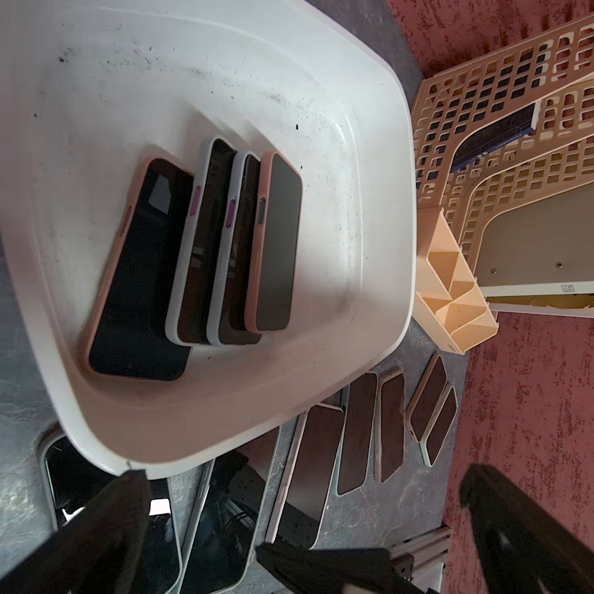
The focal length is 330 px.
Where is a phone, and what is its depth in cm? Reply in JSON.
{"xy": [280, 182], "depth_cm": 29.9}
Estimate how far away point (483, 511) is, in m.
0.09
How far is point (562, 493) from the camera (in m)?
0.66
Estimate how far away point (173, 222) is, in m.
0.25
